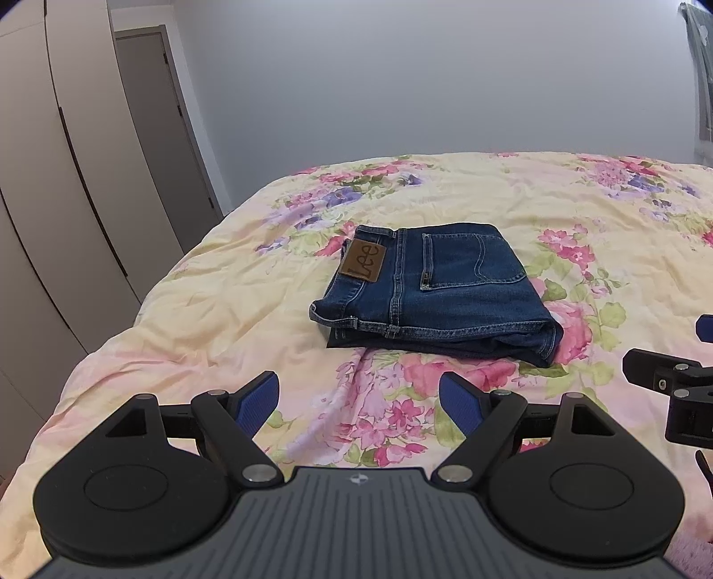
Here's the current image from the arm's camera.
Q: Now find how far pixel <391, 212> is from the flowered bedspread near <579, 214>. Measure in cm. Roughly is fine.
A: 38 centimetres
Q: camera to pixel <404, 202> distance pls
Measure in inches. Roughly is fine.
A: 27 inches
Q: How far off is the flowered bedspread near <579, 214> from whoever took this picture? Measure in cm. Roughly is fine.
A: 52 centimetres
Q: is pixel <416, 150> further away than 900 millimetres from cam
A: yes
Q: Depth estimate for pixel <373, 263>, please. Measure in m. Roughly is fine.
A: 0.49 metres
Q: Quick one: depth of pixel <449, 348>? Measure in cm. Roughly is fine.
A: 36 centimetres
